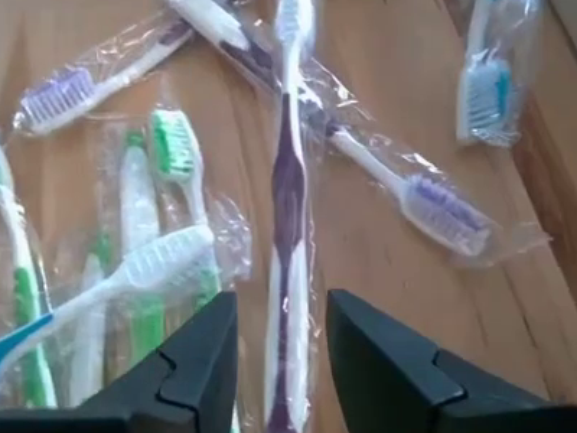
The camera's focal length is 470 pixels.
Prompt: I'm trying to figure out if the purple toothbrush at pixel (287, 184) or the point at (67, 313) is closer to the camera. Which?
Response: point at (67, 313)

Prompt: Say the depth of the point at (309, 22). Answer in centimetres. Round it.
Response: 19

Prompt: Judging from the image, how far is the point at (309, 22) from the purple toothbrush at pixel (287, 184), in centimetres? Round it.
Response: 7

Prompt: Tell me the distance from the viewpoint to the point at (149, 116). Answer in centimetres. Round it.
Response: 19

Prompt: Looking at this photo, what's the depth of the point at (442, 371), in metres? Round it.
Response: 0.07

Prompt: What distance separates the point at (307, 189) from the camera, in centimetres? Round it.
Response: 17

